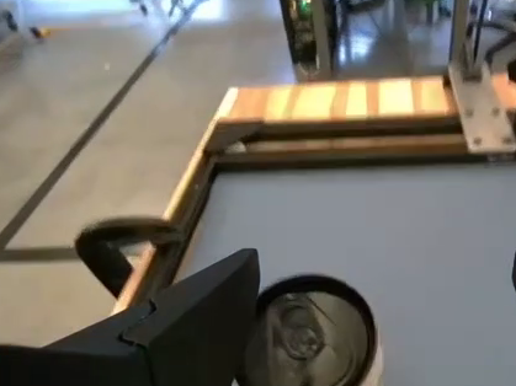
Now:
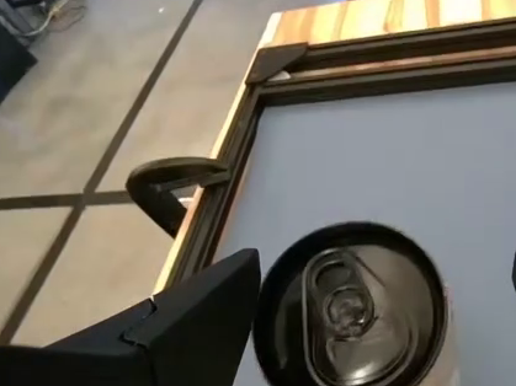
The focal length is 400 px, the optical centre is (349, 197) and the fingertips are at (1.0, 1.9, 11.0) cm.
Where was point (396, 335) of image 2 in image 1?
[339, 359]
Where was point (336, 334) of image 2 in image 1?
[294, 357]
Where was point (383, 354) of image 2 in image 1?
[329, 372]
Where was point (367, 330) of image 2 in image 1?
[318, 354]
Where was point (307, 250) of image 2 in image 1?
[274, 293]
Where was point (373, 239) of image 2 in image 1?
[324, 288]
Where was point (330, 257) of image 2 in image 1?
[291, 300]
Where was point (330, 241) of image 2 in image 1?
[290, 288]
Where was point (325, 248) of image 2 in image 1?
[287, 293]
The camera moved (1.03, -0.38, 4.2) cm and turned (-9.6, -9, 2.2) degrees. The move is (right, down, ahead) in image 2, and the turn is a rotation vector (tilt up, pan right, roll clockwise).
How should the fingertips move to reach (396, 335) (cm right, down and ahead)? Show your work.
Match in image 1: (339, 359)
Lens distortion: small
Corrected for the turn = (339, 359) rotated by (9.6, 9, -2.2) degrees = (406, 285)
Parallax in y = 285 − 335 = -50 px
Pixels from centre = 285 − 197 = 88 px
Depth = (focal length × move down − pixels from centre × move ahead) / parallax = (400 × (-0.38) − 88 × 4.2) / (-50) = (-152 − 369.6) / (-50) = -521.6 / (-50) = 10.4 cm
Right of the camera = (x − centre x) × depth / focal length = (396 − 349) × 10.4 / 400 = 1.2 cm
Down from the camera = (y − centre y) × depth / focal length = (335 − 197) × 10.4 / 400 = 3.6 cm
Offset = (right, down, depth) − fingertips = (1.2, 3.6, 10.4) − (1.0, 1.9, 11.0) = (0.2, 1.7, -0.6) cm
Is that point where the fingertips would close? maybe
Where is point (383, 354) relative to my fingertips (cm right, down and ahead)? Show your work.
Match in image 1: (329, 372)
Lens distortion: small
Corrected for the turn = (329, 372) rotated by (9.6, 9, -2.2) degrees = (397, 297)
Parallax in y = 297 − 354 = -57 px
Pixels from centre = 297 − 197 = 100 px
Depth = (focal length × move down − pixels from centre × move ahead) / parallax = (400 × (-0.38) − 100 × 4.2) / (-57) = (-152 − 420) / (-57) = -572 / (-57) = 10.0 cm
Right of the camera = (x − centre x) × depth / focal length = (383 − 349) × 10.0 / 400 = 0.8 cm
Down from the camera = (y − centre y) × depth / focal length = (354 − 197) × 10.0 / 400 = 3.9 cm
Offset = (right, down, depth) − fingertips = (0.8, 3.9, 10.0) − (1.0, 1.9, 11.0) = (-0.2, 2.0, -1.0) cm
Is that point where the fingertips would close? maybe
